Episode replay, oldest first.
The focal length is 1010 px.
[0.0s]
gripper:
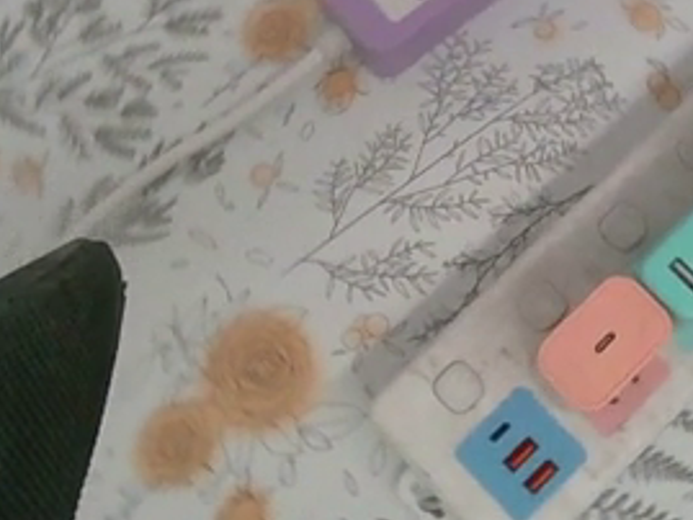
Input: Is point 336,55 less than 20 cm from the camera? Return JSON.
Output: {"value": false}
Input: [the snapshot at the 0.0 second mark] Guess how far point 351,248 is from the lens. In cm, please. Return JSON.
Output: {"value_cm": 40.9}
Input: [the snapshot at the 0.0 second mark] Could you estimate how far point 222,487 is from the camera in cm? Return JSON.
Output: {"value_cm": 40.0}
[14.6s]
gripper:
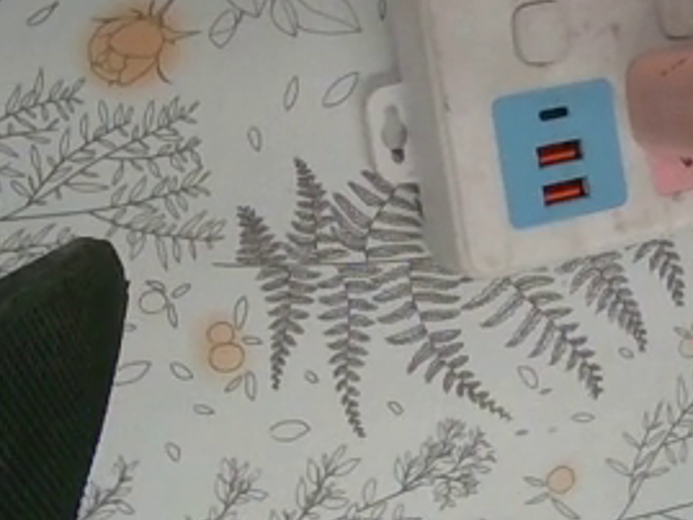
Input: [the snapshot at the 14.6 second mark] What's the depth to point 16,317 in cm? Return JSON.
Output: {"value_cm": 11.7}
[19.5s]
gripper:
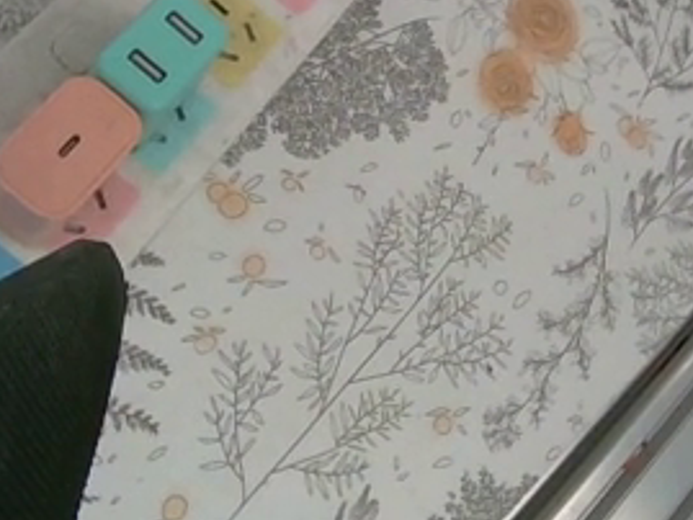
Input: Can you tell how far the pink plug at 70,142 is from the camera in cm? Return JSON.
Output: {"value_cm": 29.4}
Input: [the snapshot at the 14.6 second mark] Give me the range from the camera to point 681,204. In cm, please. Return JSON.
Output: {"value_cm": 26.5}
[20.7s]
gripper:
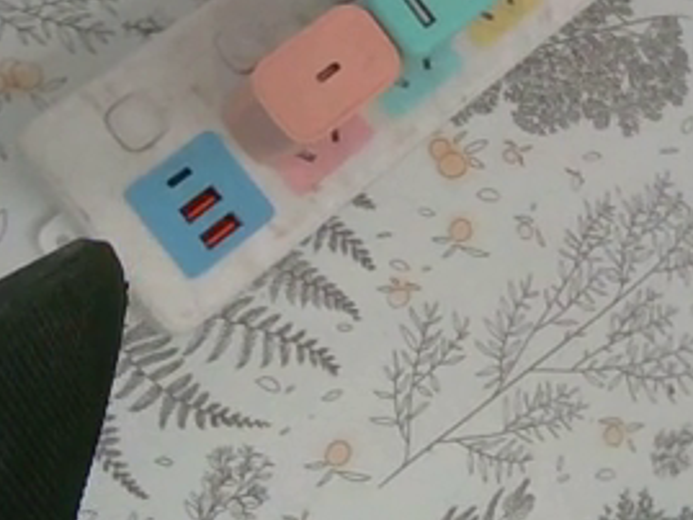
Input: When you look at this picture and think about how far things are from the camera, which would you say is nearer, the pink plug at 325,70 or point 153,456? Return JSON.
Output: {"value": "pink plug at 325,70"}
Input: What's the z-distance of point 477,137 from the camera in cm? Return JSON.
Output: {"value_cm": 37.4}
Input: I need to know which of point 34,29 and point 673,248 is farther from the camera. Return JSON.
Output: {"value": "point 673,248"}
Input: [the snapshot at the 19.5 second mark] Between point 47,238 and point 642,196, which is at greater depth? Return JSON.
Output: {"value": "point 642,196"}
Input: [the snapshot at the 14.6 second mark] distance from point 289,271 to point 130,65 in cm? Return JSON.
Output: {"value_cm": 6.8}
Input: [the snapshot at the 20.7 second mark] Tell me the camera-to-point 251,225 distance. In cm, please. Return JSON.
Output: {"value_cm": 31.4}
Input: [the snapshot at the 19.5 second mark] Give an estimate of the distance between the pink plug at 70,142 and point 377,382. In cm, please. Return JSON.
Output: {"value_cm": 15.9}
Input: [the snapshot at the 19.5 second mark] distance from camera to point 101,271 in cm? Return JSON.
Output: {"value_cm": 14.5}
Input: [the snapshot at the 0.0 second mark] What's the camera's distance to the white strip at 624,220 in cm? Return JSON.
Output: {"value_cm": 36.7}
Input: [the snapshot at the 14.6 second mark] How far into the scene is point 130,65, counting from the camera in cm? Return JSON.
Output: {"value_cm": 25.6}
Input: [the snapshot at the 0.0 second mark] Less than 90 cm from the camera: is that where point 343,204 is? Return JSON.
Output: {"value": true}
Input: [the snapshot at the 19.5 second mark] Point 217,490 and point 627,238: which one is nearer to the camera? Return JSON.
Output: {"value": "point 217,490"}
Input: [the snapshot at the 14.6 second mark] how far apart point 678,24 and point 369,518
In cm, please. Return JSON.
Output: {"value_cm": 15.9}
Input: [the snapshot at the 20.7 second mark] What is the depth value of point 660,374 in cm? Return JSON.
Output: {"value_cm": 39.0}
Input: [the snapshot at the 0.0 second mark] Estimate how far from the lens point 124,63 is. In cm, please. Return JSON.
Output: {"value_cm": 43.5}
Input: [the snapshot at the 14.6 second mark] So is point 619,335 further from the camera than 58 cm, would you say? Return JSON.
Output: {"value": false}
